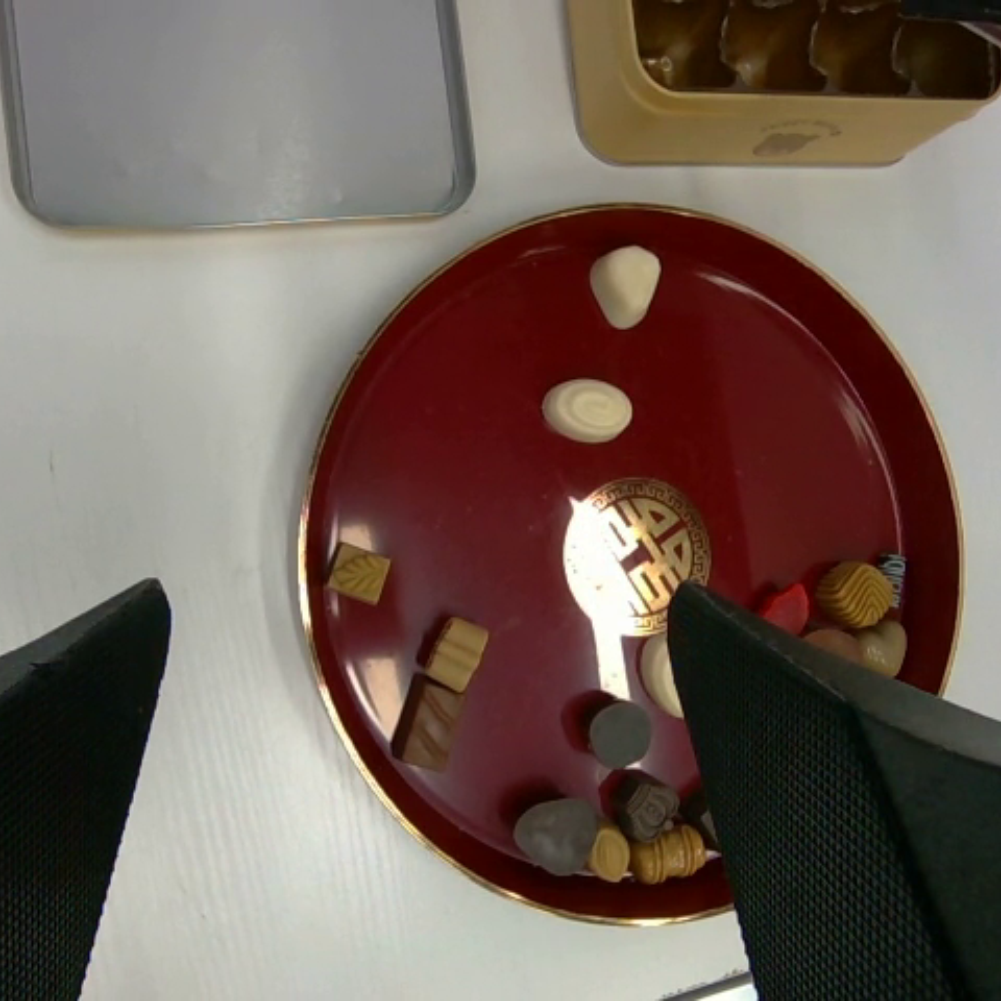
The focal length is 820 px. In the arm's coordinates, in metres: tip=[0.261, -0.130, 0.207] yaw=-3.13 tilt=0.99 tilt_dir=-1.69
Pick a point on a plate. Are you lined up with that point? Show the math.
Plate: at (778, 453)
Spot straight below the gripper: (329, 597)
Error right in the image ≈ 0.208 m
Error up in the image ≈ 0.066 m
Image right, in the arm's axes = (cos(yaw), sin(yaw)) = (cos(-3.13), sin(-3.13)) = (-1.000, -0.012)
Image up, in the arm's axes = (-sin(yaw), cos(yaw)) = (0.012, -1.000)
Move = error right × image right + error up × image up = 0.208 × (-1.000, -0.012) + 0.066 × (0.012, -1.000) = (-0.207, -0.068) m
New position = tip + move = (0.261, -0.130) + (-0.207, -0.068) = (0.054, -0.198) m
Length of the move = √((-0.207)² + (-0.068)²) = 0.218 m
Lined up (within 0.02 m)? 0.218 ≥ 0.02, so no
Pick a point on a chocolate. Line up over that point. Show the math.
Chocolate: at (422, 741)
Spot straight below the gripper: (329, 597)
Error right in the image ≈ 0.035 m
Error up in the image ≈ -0.056 m
Image right, in the arm's axes = (cos(yaw), sin(yaw)) = (cos(-3.13), sin(-3.13)) = (-1.000, -0.012)
Image up, in the arm's axes = (-sin(yaw), cos(yaw)) = (0.012, -1.000)
Move = error right × image right + error up × image up = 0.035 × (-1.000, -0.012) + (-0.056) × (0.012, -1.000) = (-0.036, 0.056) m
New position = tip + move = (0.261, -0.130) + (-0.036, 0.056) = (0.225, -0.074) m
Length of the move = √((-0.036)² + 0.056²) = 0.067 m
Lined up already (within 0.02 m)? 0.067 ≥ 0.02, so no
